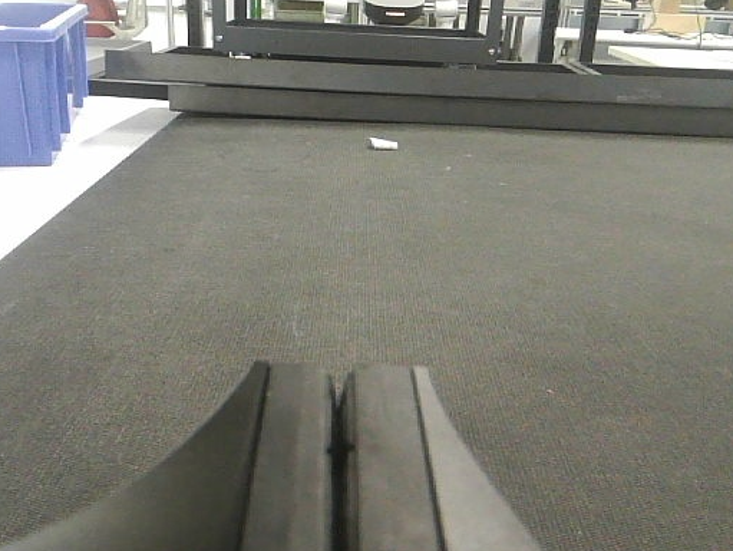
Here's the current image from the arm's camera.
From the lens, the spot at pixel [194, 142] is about 849 mm away.
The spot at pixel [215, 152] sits 811 mm from the camera.
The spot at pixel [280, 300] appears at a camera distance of 466 mm.
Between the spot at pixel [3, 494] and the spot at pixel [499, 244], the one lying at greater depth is the spot at pixel [499, 244].
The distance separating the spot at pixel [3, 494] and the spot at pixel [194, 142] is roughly 621 mm.
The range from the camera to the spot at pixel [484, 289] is 501 mm.
